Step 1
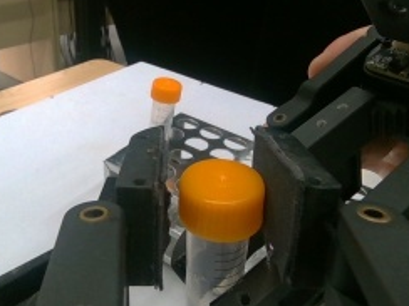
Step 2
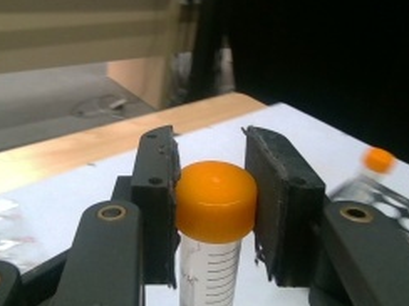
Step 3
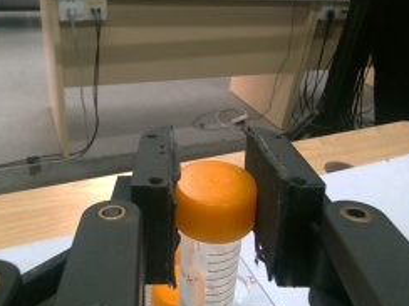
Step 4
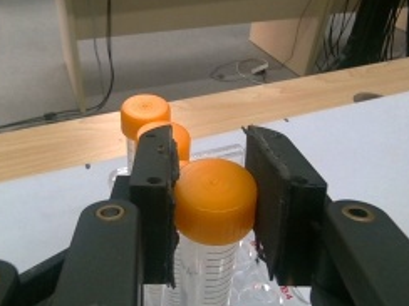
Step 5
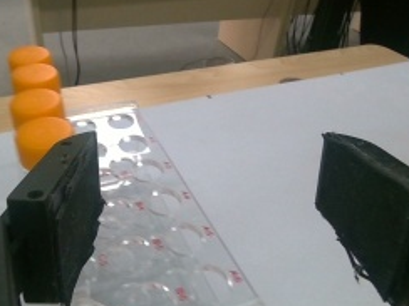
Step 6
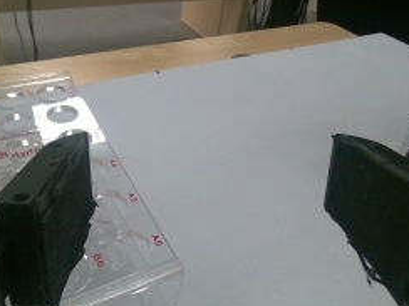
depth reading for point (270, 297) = 21.2cm
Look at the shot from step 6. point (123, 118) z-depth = 31.9cm
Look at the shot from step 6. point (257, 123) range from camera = 34.7cm
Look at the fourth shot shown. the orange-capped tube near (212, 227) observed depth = 8.7cm
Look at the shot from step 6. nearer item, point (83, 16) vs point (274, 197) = point (274, 197)
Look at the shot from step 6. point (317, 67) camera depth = 46.1cm
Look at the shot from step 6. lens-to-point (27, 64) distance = 40.4cm
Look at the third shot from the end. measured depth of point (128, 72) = 189.6cm
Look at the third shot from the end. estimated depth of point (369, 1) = 137.3cm
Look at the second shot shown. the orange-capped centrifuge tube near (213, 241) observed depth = 8.9cm
